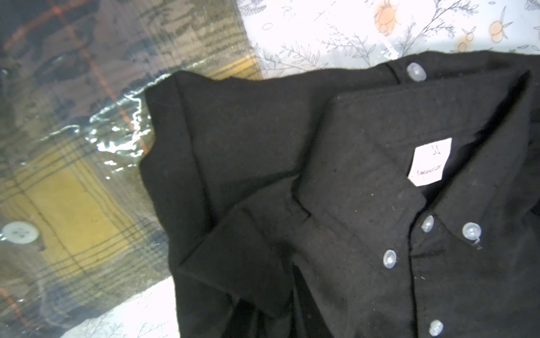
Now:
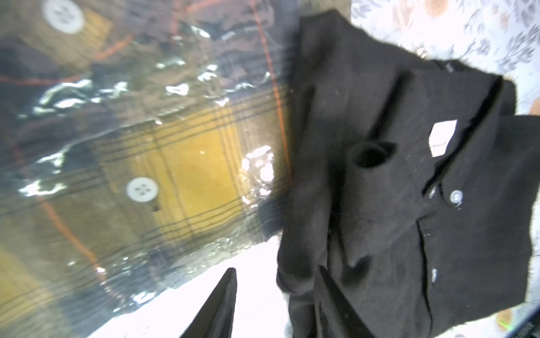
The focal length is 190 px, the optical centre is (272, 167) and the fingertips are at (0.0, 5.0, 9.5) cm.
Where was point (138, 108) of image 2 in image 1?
out of view
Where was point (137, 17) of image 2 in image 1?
out of view
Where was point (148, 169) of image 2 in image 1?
[20, 213]
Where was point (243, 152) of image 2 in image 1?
[106, 186]
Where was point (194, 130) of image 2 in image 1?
[46, 171]
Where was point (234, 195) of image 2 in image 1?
[113, 230]
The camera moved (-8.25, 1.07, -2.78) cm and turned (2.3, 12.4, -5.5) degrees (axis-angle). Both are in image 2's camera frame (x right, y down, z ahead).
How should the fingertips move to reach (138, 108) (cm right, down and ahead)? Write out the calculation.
Same point in image 1: out of view, so can't triangulate
Depth ≈ 8.2 cm
Right of the camera = (x − centre x) × depth / focal length = (138 − 272) × 8.2 / 190 = -5.8 cm
Down from the camera = (y − centre y) × depth / focal length = (108 − 167) × 8.2 / 190 = -2.5 cm
Offset = (right, down, depth) − fingertips = (-5.8, -2.5, 8.2) − (0.0, 5.0, 9.5) = (-5.8, -7.5, -1.3) cm
Between the fingers? no
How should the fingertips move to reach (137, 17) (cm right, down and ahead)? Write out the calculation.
Same point in image 1: out of view, so can't triangulate
Depth ≈ 7.8 cm
Right of the camera ≈ -5.6 cm
Down from the camera ≈ -5.8 cm
Offset = (right, down, depth) − fingertips = (-5.6, -5.8, 7.8) − (0.0, 5.0, 9.5) = (-5.6, -10.8, -1.7) cm
Between the fingers? no
